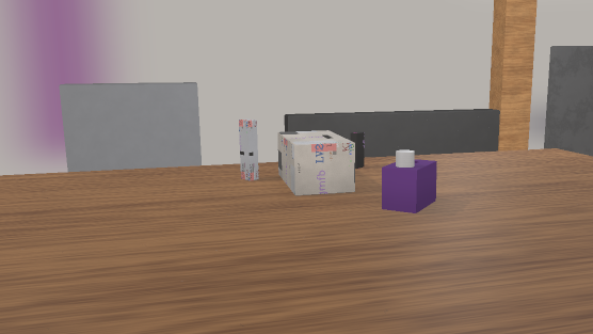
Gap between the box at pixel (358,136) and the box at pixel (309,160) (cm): 5
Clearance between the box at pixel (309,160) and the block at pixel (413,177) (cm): 7
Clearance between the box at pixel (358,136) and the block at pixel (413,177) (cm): 21
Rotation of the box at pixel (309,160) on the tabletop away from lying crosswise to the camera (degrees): 80
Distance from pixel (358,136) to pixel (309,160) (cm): 21
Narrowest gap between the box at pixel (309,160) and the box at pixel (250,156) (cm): 3
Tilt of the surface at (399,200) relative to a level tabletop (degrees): 90
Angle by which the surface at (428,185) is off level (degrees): 90
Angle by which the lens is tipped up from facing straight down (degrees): 80
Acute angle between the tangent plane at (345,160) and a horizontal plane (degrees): 90
